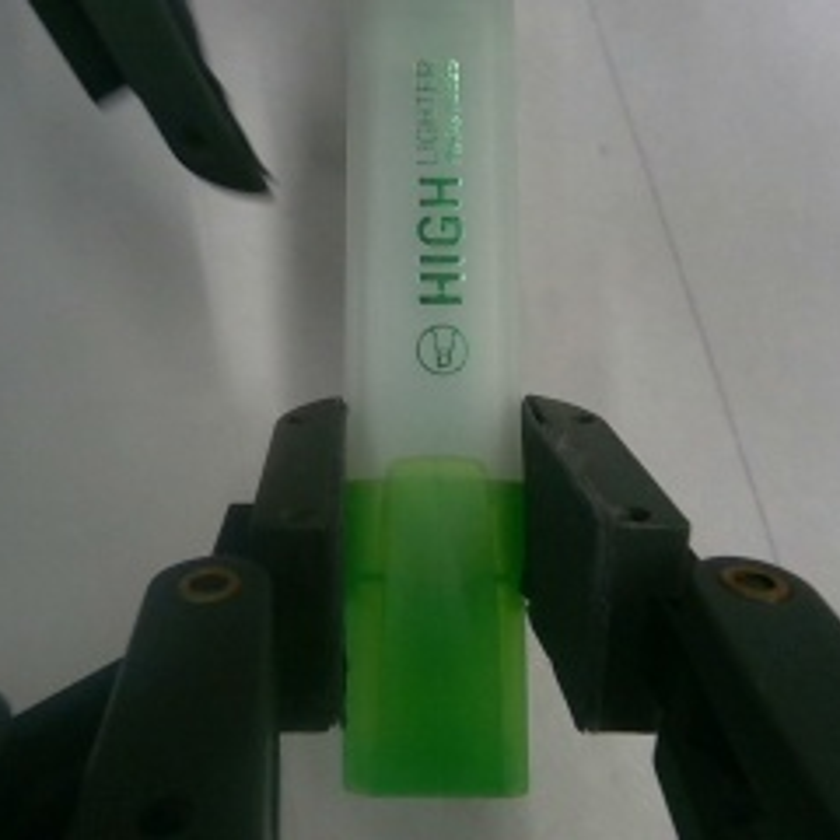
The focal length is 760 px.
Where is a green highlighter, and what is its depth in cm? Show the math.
Position in the image: (435, 656)
Endpoints: (351, 399), (516, 399)
Apparent size = 516 − 351 = 165 px
Physical size ≈ 1.9 cm
Depth = focal length × physical size / apparent size = 760 × 1.9 / 165 = 8.8 cm
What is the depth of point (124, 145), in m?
0.155
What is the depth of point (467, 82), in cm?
9.2
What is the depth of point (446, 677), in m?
0.082
